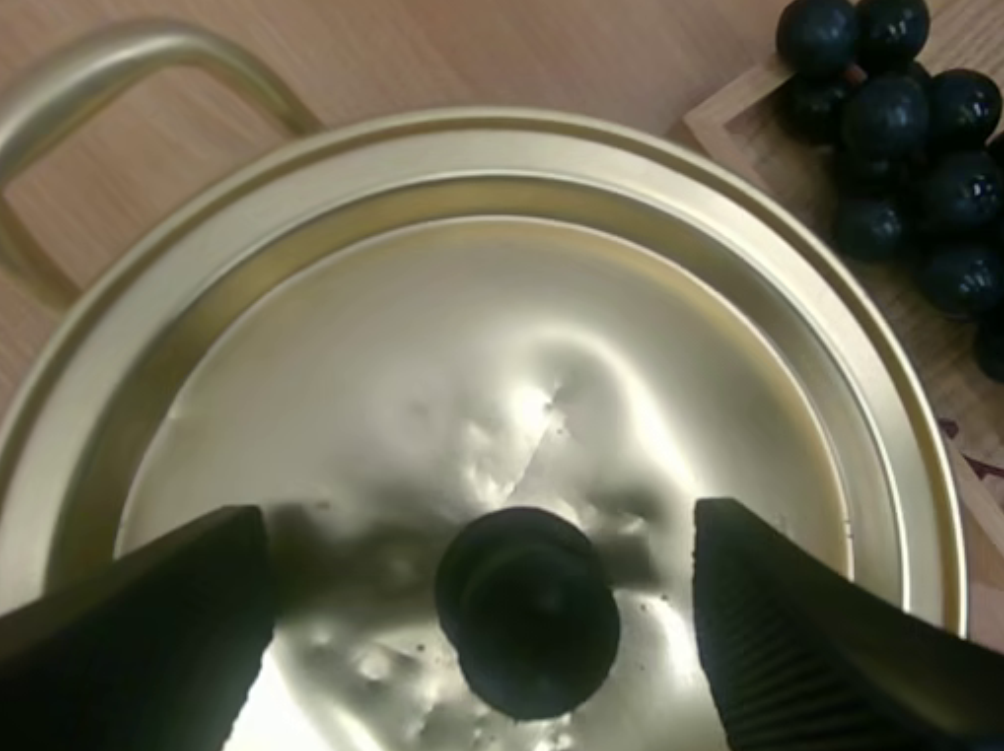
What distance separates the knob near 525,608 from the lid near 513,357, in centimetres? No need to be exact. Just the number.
5
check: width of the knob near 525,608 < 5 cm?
yes
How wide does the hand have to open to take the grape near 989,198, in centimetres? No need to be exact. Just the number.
2
